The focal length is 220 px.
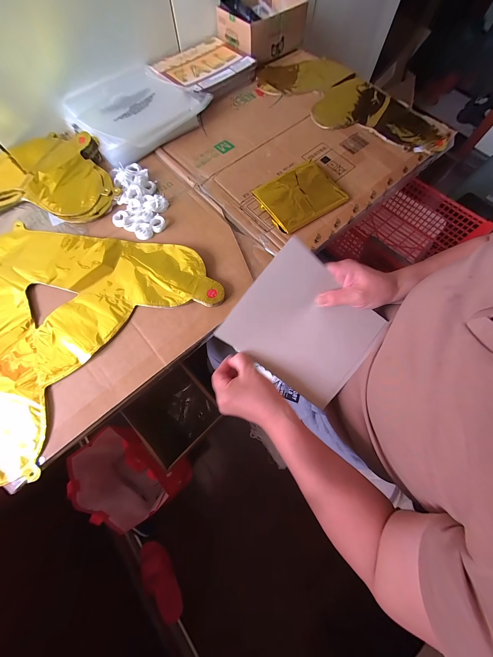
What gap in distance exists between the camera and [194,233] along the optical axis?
38.7cm

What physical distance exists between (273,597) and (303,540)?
260 mm

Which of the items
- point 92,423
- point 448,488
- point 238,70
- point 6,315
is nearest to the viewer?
point 448,488

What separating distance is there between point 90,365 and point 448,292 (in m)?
0.440

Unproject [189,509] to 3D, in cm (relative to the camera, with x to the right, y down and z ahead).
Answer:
(-29.7, 94.4, 115.2)

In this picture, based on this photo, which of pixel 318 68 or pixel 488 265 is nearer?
pixel 488 265

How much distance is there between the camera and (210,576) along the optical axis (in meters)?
0.991

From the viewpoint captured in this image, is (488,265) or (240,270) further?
(240,270)

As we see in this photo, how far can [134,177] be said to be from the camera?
0.413 meters

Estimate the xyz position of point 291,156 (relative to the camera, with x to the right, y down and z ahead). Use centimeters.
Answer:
(9.4, -35.7, 45.6)

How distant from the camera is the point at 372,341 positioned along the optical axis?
31.9cm

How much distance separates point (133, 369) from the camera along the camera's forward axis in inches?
12.24

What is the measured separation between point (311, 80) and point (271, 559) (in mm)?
1906

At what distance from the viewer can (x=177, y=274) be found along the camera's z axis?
34.9cm

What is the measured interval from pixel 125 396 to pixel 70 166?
0.464 m

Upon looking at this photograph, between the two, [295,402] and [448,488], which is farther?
[295,402]

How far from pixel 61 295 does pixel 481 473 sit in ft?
1.632

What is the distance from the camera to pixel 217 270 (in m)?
0.362

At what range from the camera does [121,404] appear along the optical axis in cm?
30.1

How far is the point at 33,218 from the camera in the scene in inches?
15.79

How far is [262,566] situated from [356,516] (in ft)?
4.107

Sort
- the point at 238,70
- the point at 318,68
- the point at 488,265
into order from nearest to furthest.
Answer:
1. the point at 488,265
2. the point at 238,70
3. the point at 318,68

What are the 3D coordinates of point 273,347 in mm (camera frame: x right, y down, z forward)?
(39, 28, 326)
